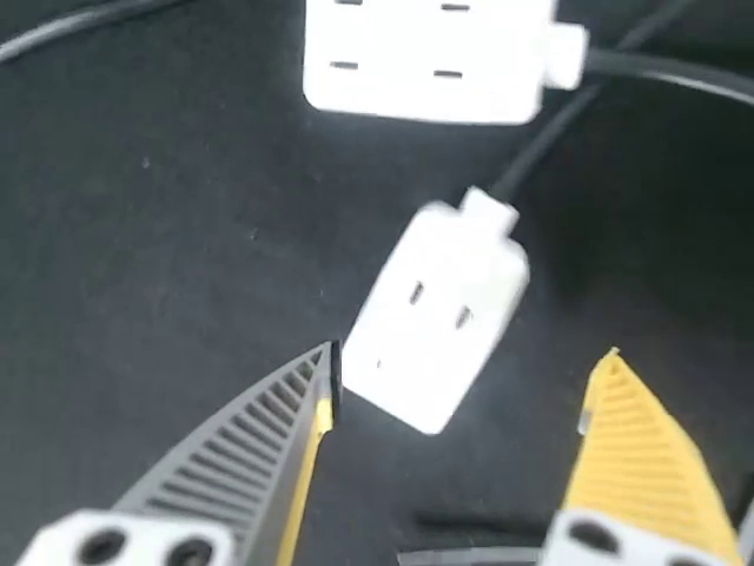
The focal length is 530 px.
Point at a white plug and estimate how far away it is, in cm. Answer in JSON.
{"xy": [438, 309], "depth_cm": 12.7}
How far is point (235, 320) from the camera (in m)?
0.159
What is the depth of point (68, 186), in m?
0.161
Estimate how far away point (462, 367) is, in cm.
12.8
